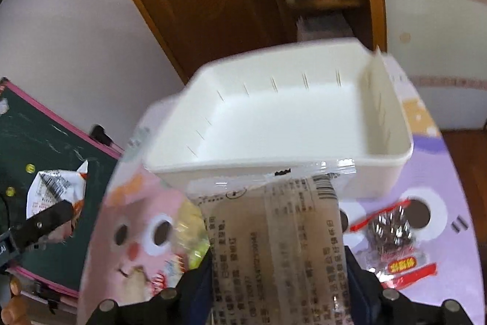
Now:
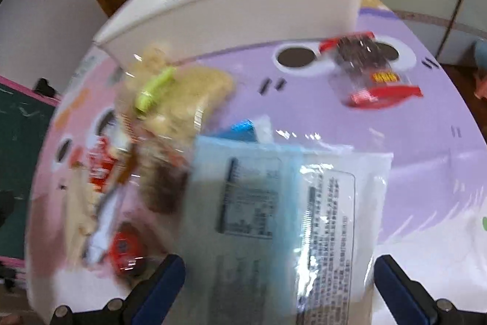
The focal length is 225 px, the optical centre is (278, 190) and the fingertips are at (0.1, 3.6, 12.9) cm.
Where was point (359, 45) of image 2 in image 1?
[387, 230]
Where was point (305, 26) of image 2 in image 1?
[346, 189]
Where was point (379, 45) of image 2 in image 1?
[410, 215]
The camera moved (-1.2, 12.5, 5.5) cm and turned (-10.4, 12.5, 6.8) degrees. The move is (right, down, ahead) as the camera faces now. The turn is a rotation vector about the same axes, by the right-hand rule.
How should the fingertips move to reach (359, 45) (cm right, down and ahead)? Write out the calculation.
Match in image 1: (387, 230)
Lens distortion: too large to triangulate
Depth by eye ≈ 17.4 cm
Right of the camera ≈ 7.7 cm
Down from the camera ≈ -14.0 cm
From the fingertips = (right, down, depth) − fingertips = (7.7, -14.0, 17.4) − (0.1, 3.6, 12.9) = (7.6, -17.6, 4.5) cm
Between the fingers? no
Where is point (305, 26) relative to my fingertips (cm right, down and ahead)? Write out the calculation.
Match in image 1: (346, 189)
Lens distortion: too large to triangulate
Depth by eye ≈ 19.1 cm
Right of the camera ≈ 2.8 cm
Down from the camera ≈ -17.4 cm
From the fingertips = (right, down, depth) − fingertips = (2.8, -17.4, 19.1) − (0.1, 3.6, 12.9) = (2.7, -21.0, 6.2) cm
Between the fingers? no
